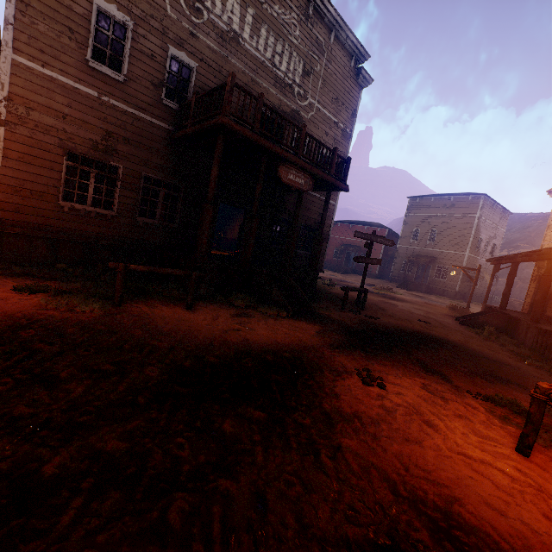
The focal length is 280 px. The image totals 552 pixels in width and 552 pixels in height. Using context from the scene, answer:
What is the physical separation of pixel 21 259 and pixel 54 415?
714cm

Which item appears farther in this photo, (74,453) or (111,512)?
(74,453)

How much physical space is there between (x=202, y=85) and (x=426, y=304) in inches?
747

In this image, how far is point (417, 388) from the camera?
4.72 m

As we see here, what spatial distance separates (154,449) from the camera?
235 cm

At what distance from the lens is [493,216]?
30406 mm

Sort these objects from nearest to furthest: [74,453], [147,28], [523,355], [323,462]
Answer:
[74,453] < [323,462] < [147,28] < [523,355]

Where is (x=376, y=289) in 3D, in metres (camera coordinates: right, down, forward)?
(8.42, 1.12, 23.12)

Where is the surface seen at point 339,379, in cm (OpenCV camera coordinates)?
(102, 167, 443)

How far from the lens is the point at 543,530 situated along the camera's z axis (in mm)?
2328

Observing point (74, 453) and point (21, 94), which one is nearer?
point (74, 453)

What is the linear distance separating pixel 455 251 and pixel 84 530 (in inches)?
1375

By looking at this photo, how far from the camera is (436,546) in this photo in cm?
202

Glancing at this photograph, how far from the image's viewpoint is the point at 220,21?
375 inches

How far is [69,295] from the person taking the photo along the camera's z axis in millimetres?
5586

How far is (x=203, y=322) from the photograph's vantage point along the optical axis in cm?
589

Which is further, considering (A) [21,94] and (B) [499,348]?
(B) [499,348]

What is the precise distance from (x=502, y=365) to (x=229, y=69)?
42.5 ft

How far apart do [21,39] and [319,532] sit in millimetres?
10763

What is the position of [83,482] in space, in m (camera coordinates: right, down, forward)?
(-1.35, 1.45, 1.93)

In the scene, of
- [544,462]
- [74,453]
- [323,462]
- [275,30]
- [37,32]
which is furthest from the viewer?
[275,30]

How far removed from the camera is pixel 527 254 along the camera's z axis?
448 inches

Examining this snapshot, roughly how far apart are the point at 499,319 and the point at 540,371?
595 centimetres
